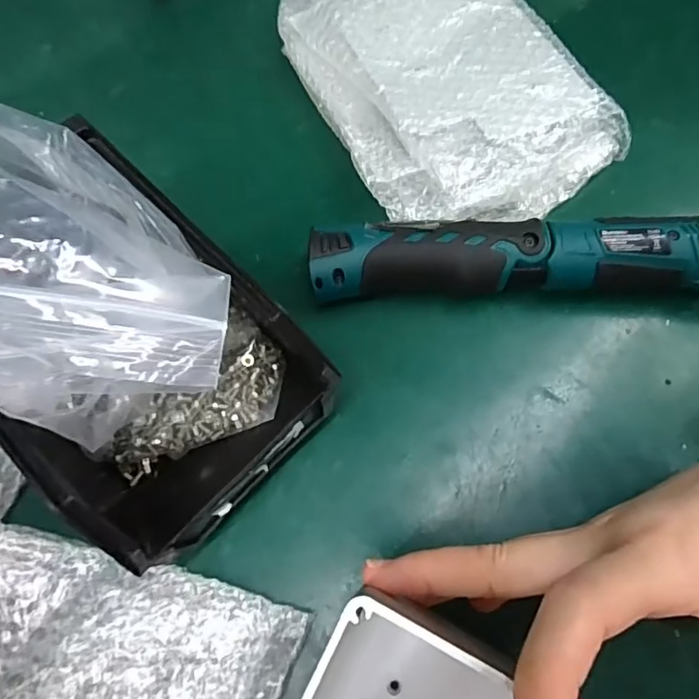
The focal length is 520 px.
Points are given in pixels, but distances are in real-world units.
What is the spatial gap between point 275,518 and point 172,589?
49 millimetres

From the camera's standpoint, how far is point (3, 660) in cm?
23.5

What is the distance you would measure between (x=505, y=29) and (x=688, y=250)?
0.201 m

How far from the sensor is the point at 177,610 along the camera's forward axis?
0.799 feet

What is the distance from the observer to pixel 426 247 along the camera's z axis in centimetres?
26.0

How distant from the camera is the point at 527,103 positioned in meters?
0.301

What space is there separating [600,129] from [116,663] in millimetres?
372

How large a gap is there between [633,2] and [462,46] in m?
0.168

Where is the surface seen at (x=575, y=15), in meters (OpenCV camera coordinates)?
(0.175, -0.259, 0.359)

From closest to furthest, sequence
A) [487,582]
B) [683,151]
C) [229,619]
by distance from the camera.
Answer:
[487,582] → [229,619] → [683,151]

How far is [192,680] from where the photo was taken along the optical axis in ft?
0.771

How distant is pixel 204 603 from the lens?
0.243m

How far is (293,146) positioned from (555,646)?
308mm

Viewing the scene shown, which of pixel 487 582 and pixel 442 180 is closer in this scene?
pixel 487 582

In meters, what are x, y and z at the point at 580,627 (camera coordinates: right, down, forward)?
(0.059, 0.070, 0.131)

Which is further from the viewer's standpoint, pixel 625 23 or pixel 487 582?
pixel 625 23

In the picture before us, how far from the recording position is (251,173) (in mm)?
335

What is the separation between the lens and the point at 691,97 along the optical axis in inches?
13.03

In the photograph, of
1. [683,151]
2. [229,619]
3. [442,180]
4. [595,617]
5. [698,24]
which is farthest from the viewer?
[698,24]

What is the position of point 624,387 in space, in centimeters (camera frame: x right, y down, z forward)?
(14.8, 2.0, 26.4)

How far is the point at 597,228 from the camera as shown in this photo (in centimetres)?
25.4

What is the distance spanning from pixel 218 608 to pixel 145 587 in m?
0.032
